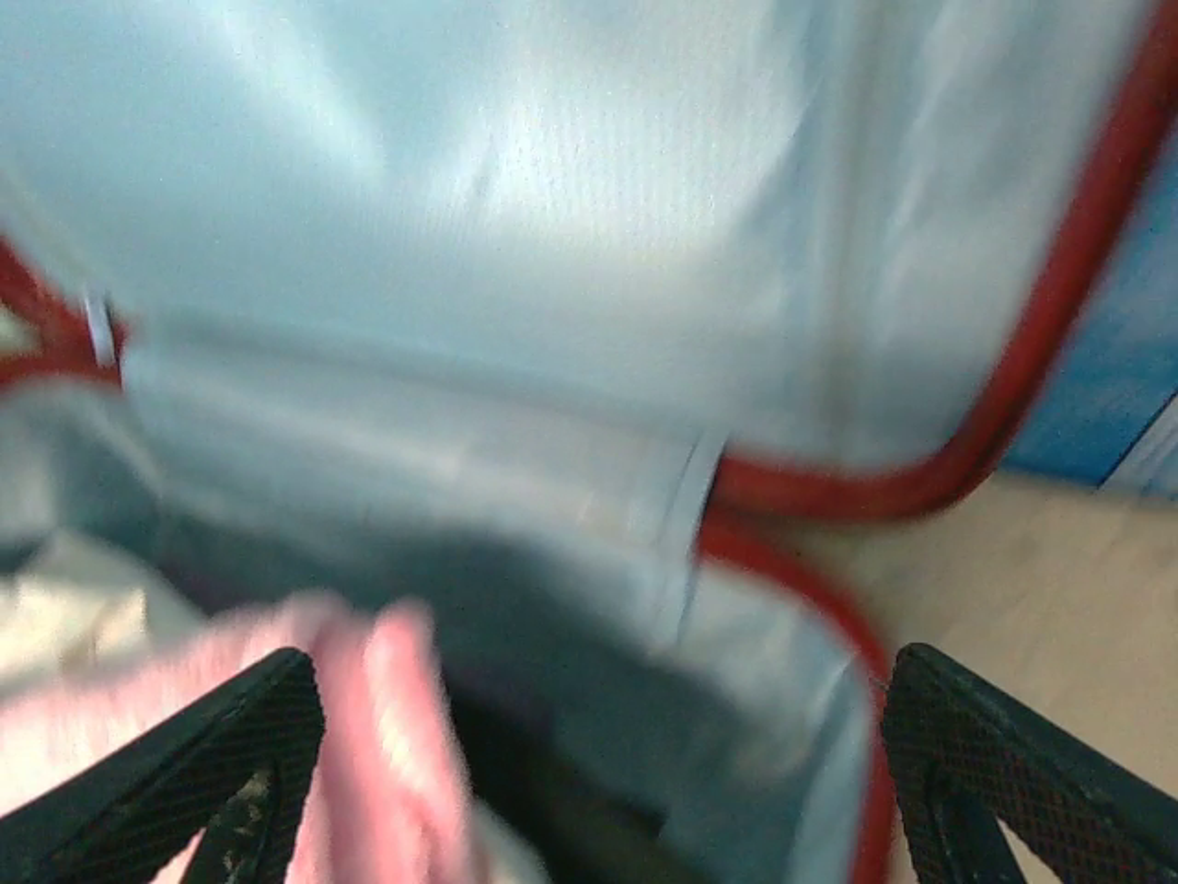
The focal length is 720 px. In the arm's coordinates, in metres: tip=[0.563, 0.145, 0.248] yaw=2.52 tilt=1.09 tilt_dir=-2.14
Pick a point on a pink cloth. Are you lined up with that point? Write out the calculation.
Pink cloth: at (387, 818)
Spot straight below the gripper: (655, 823)
Error right in the picture: about -0.061 m
Error up in the picture: about -0.006 m
Picture right, in the arm's axes = (cos(yaw), sin(yaw)) = (cos(2.52), sin(2.52)) = (-0.813, 0.582)
Picture up, in the arm's axes = (-sin(yaw), cos(yaw)) = (-0.582, -0.813)
Move = error right * picture right + error up * picture up = -0.061 * (-0.813, 0.582) + (-0.006) * (-0.582, -0.813) = (0.053, -0.031) m
New position = tip + move = (0.563, 0.145) + (0.053, -0.031) = (0.616, 0.114) m
Distance to move = sqrt(0.053^2 + (-0.031)^2) = 0.061 m
Lined up (within 0.02 m)? 0.061 >= 0.02, so no
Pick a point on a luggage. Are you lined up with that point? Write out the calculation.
Luggage: at (455, 302)
Spot straight below the gripper: (655, 823)
Error right in the picture: about -0.056 m
Error up in the picture: about 0.145 m
Picture right, in the arm's axes = (cos(yaw), sin(yaw)) = (cos(2.52), sin(2.52)) = (-0.813, 0.582)
Picture up, in the arm's axes = (-sin(yaw), cos(yaw)) = (-0.582, -0.813)
Move = error right * picture right + error up * picture up = -0.056 * (-0.813, 0.582) + 0.145 * (-0.582, -0.813) = (-0.039, -0.150) m
New position = tip + move = (0.563, 0.145) + (-0.039, -0.150) = (0.524, -0.005) m
Distance to move = sqrt((-0.039)^2 + (-0.150)^2) = 0.155 m
Lined up (within 0.02 m)? 0.155 >= 0.02, so no
